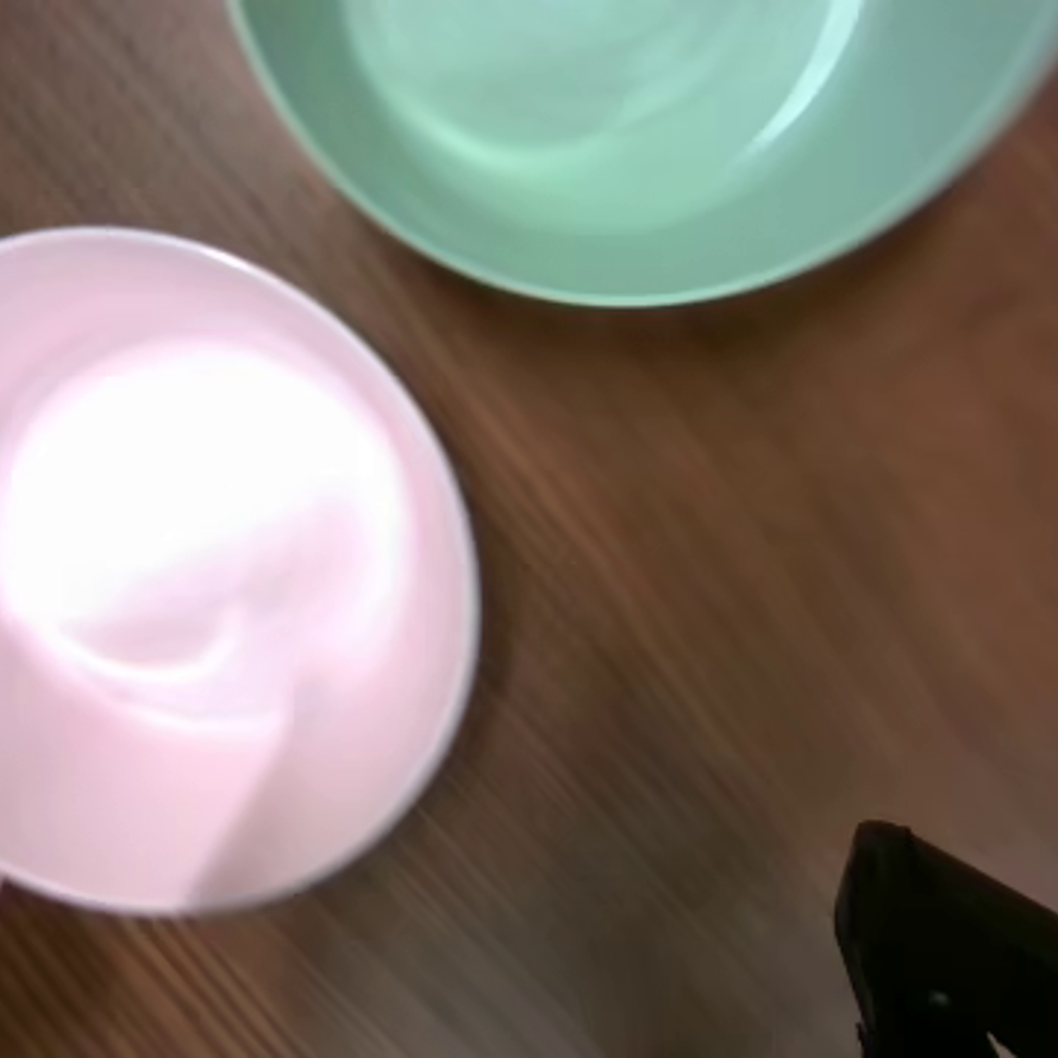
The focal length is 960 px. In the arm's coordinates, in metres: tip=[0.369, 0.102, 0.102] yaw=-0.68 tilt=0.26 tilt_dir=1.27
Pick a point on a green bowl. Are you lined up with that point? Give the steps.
Green bowl: at (639, 151)
Where the gripper would land: (434, 605)
Gap right in the picture ≈ 0.036 m
Gap up in the picture ≈ 0.084 m
Picture right, in the arm's axes = (cos(yaw), sin(yaw)) = (cos(-0.68), sin(-0.68)) = (0.778, -0.629)
Picture up, in the arm's axes = (-sin(yaw), cos(yaw)) = (0.629, 0.778)
Move = gap right · picture right + gap up · picture up = 0.036 · (0.778, -0.629) + 0.084 · (0.629, 0.778) = (0.081, 0.043) m
Target = tip + move = (0.369, 0.102) + (0.081, 0.043) = (0.450, 0.145) m
Length of the move = √(0.081² + 0.043²) = 0.092 m
Lined up (within 0.02 m)? 0.092 ≥ 0.02, so no
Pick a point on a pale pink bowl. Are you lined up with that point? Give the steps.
Pale pink bowl: at (136, 583)
Where the gripper would land: (434, 605)
Gap right in the picture ≈ -0.063 m
Gap up in the picture ≈ -0.001 m
Picture right, in the arm's axes = (cos(yaw), sin(yaw)) = (cos(-0.68), sin(-0.68)) = (0.778, -0.629)
Picture up, in the arm's axes = (-sin(yaw), cos(yaw)) = (0.629, 0.778)
Move = gap right · picture right + gap up · picture up = -0.063 · (0.778, -0.629) + (-0.001) · (0.629, 0.778) = (-0.050, 0.039) m
Target = tip + move = (0.369, 0.102) + (-0.050, 0.039) = (0.319, 0.141) m
Length of the move = √((-0.050)² + 0.039²) = 0.063 m
Lined up (within 0.02 m)? 0.063 ≥ 0.02, so no
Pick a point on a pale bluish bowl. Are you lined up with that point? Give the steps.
Pale bluish bowl: at (947, 63)
Where the gripper would land: (434, 605)
Gap right in the picture ≈ 0.076 m
Gap up in the picture ≈ 0.092 m
Picture right, in the arm's axes = (cos(yaw), sin(yaw)) = (cos(-0.68), sin(-0.68)) = (0.778, -0.629)
Picture up, in the arm's axes = (-sin(yaw), cos(yaw)) = (0.629, 0.778)
Move = gap right · picture right + gap up · picture up = 0.076 · (0.778, -0.629) + 0.092 · (0.629, 0.778) = (0.117, 0.024) m
Target = tip + move = (0.369, 0.102) + (0.117, 0.024) = (0.486, 0.126) m
Length of the move = √(0.117² + 0.024²) = 0.119 m
Lined up (within 0.02 m)? 0.119 ≥ 0.02, so no
